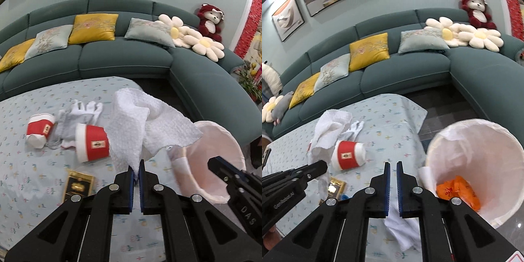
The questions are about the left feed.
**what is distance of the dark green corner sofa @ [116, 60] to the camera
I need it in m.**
Somewhere near 0.732 m.

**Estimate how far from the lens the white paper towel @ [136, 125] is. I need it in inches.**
Maybe 4.4 in.

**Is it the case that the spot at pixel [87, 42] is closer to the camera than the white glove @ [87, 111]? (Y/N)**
N.

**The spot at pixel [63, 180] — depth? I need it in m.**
It's 0.224 m away.

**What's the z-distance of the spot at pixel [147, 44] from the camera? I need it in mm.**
Somewhere near 810 mm.

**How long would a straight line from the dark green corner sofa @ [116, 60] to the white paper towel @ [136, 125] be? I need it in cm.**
Just about 78.1 cm.

